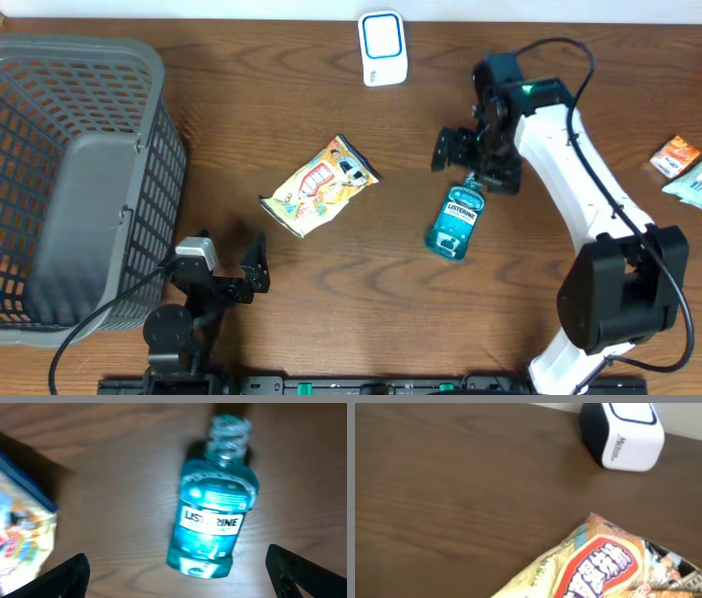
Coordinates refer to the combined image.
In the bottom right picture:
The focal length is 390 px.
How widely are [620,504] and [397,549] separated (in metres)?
0.267

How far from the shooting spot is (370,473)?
0.374 m

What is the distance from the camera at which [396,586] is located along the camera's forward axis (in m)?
0.283

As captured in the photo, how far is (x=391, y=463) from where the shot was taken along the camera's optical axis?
394 millimetres

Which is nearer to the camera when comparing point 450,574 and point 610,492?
point 450,574

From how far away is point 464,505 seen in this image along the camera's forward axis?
378 mm

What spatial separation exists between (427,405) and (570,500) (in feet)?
0.765

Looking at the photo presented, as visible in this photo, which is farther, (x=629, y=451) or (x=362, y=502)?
(x=629, y=451)

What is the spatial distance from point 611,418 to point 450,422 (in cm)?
20.5

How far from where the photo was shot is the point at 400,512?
344mm

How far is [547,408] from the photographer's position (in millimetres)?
624

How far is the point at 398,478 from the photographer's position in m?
0.381

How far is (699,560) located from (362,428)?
0.397 meters

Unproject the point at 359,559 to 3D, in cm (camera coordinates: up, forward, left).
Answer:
(-4.5, 29.1, 13.0)

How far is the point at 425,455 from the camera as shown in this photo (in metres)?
0.423

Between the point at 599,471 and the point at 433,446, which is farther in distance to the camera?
the point at 599,471

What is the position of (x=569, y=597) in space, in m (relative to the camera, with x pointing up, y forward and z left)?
(-0.069, 0.277, -0.029)

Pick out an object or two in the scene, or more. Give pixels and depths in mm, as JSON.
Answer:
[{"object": "scanner", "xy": [622, 421], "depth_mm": 495}]
